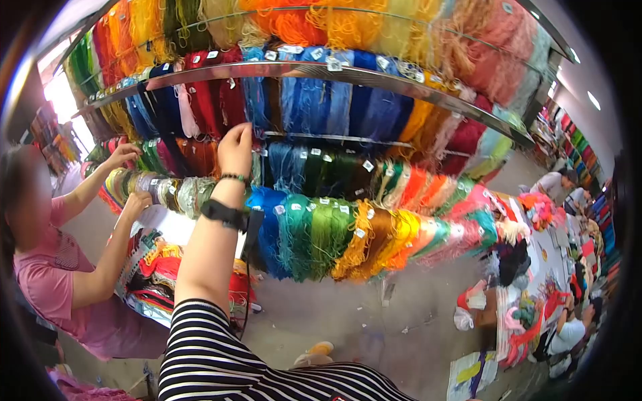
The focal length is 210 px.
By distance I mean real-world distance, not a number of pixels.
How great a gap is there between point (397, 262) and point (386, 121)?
424 millimetres

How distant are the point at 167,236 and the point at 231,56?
556mm

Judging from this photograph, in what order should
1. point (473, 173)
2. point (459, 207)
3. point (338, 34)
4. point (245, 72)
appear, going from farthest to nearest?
1. point (245, 72)
2. point (459, 207)
3. point (473, 173)
4. point (338, 34)

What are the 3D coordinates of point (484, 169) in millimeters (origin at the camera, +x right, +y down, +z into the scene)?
(525, -101, 506)

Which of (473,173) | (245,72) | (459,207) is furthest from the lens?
(245,72)

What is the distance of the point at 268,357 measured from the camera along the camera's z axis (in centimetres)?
105.8

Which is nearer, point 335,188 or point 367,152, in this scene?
point 367,152

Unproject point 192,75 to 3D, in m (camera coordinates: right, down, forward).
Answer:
(-0.572, -0.569, 0.669)

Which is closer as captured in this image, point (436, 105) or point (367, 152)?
point (436, 105)

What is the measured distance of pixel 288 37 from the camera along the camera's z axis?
32.8cm

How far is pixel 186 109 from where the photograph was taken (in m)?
0.458

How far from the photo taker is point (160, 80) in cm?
64.5

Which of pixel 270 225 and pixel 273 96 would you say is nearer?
pixel 273 96

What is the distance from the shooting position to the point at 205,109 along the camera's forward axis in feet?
1.519

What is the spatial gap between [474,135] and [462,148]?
0.172ft

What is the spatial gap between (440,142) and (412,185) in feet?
0.592

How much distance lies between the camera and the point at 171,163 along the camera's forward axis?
65.2 centimetres

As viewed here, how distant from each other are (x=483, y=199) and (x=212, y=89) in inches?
34.74

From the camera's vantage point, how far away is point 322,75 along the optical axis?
1.994 ft

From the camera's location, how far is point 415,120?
42.5 cm

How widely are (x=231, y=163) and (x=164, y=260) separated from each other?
37.4cm

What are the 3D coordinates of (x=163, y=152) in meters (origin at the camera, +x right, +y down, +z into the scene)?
(-0.614, -0.192, 0.621)

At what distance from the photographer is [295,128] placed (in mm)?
502
